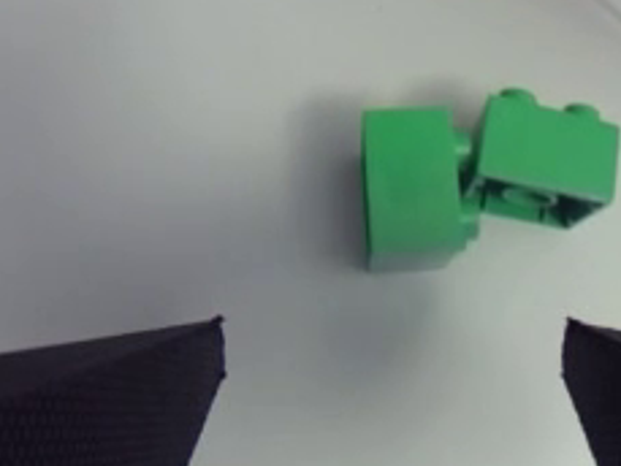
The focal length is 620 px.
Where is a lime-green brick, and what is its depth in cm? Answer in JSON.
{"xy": [421, 223], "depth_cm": 12.6}
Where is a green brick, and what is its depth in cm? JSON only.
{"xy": [543, 182], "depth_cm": 12.9}
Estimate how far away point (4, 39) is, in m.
0.16
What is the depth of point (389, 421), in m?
0.14
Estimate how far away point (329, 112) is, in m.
0.16
